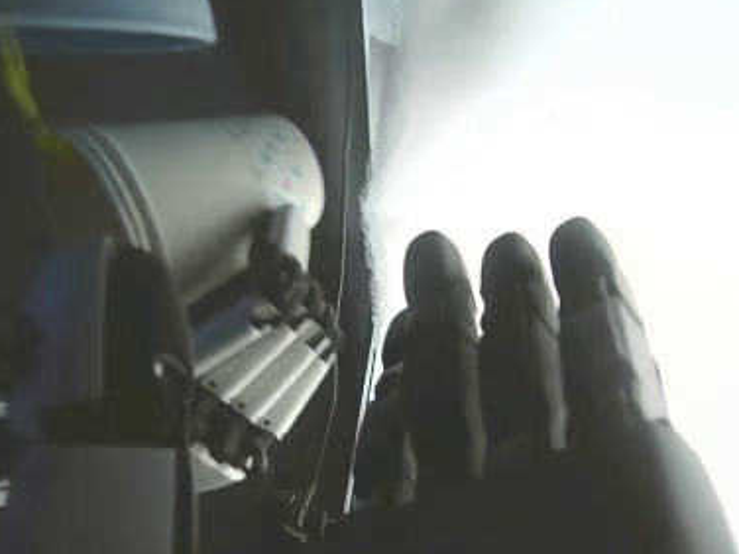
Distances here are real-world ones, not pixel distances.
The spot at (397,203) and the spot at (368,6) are 0.133 m apart.
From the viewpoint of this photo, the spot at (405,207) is 0.470 m away.
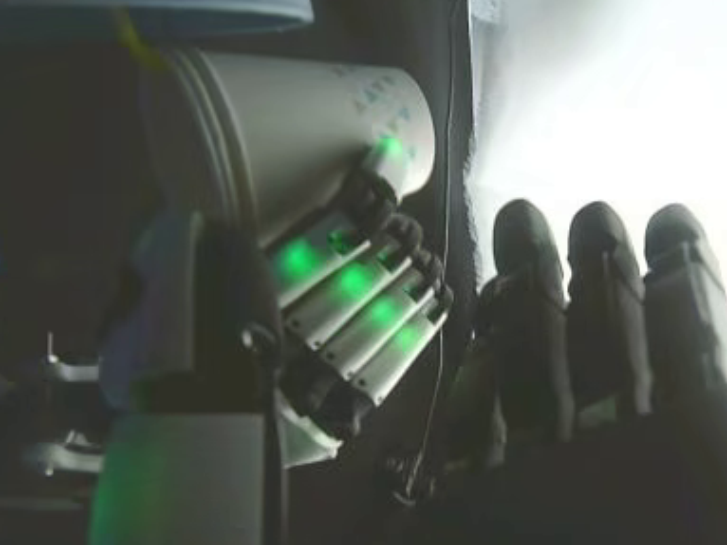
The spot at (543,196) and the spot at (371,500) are 0.297 m apart.
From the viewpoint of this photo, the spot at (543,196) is 0.429 m away.
